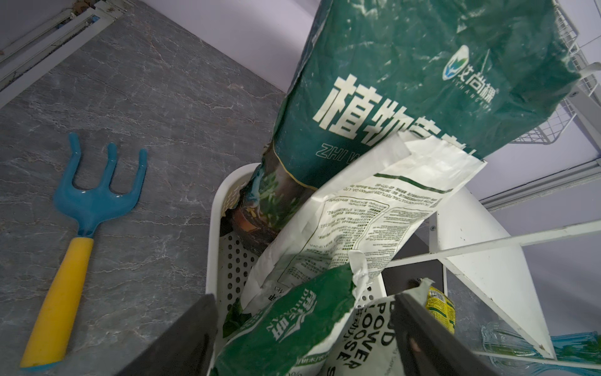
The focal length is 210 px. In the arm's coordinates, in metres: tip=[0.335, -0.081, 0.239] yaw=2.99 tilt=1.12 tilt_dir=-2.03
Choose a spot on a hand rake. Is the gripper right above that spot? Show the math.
Hand rake: pixel (94, 201)
Where the gripper would land: (203, 319)
Offset right in the picture ~ -0.145 m
Offset up in the picture ~ 0.105 m
Picture right, in the arm's axes = (cos(yaw), sin(yaw)) = (cos(2.99), sin(2.99)) = (-0.989, 0.151)
Picture up, in the arm's axes = (-sin(yaw), cos(yaw)) = (-0.151, -0.989)
Move = offset right * picture right + offset up * picture up = -0.145 * (-0.989, 0.151) + 0.105 * (-0.151, -0.989) = (0.128, -0.126) m
New position = tip + move = (0.335, -0.081) + (0.128, -0.126) = (0.463, -0.207) m
Distance to move = sqrt(0.128**2 + (-0.126)**2) = 0.180 m
Lined up (within 0.02 m)? 0.180 >= 0.02, so no
